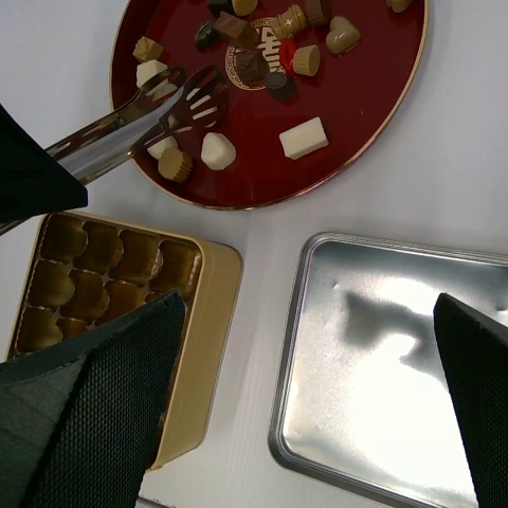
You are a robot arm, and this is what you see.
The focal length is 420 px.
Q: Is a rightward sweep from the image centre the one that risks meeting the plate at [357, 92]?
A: Yes.
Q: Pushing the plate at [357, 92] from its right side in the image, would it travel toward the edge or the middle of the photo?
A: The middle.
